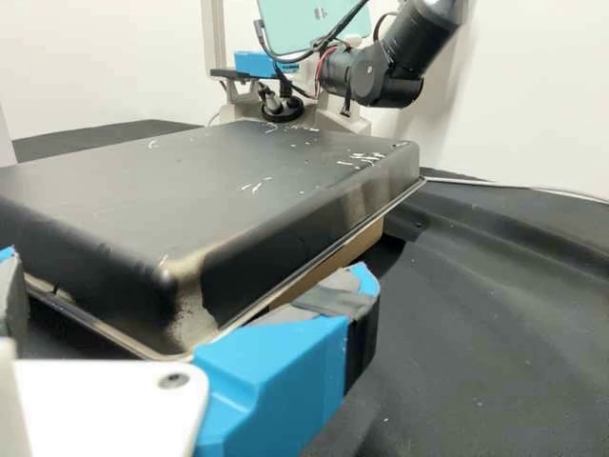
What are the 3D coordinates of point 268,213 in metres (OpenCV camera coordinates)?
(-0.018, -0.009, 0.226)

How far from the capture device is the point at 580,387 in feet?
0.845

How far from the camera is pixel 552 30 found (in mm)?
593

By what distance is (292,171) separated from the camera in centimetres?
30.3

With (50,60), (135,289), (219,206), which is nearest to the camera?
(135,289)

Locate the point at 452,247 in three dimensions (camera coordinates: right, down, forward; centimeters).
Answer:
(15.6, 1.8, 44.4)

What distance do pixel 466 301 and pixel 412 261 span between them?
0.229 ft

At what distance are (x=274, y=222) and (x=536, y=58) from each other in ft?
1.896

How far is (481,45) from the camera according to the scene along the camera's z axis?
2.131ft

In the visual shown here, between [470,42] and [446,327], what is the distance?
1.703 ft

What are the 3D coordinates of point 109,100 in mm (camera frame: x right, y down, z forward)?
(-494, -332, 1104)

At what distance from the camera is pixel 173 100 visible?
1089 millimetres

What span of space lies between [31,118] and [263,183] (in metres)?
1.017

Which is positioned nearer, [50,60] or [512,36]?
[512,36]

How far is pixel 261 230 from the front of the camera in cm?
21.2

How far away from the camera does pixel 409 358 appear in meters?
0.281

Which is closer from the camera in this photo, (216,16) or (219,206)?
(219,206)

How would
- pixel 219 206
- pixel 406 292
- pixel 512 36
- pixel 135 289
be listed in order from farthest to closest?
pixel 512 36
pixel 406 292
pixel 219 206
pixel 135 289

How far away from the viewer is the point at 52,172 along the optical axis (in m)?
0.289

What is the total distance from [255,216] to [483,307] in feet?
0.698

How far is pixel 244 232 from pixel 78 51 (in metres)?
1.063

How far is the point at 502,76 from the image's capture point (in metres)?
0.649

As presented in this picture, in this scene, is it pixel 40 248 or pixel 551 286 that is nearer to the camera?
pixel 40 248
